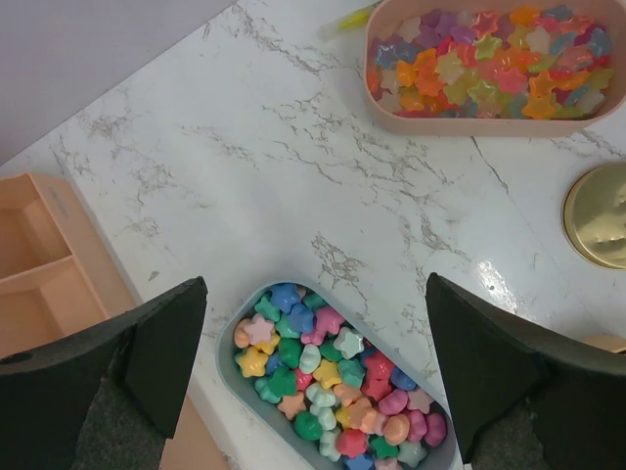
How far would my fingertips travel in a straight line to get to the pink tray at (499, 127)? Roughly is fine. Reply in plain English.
I estimate 9 inches.
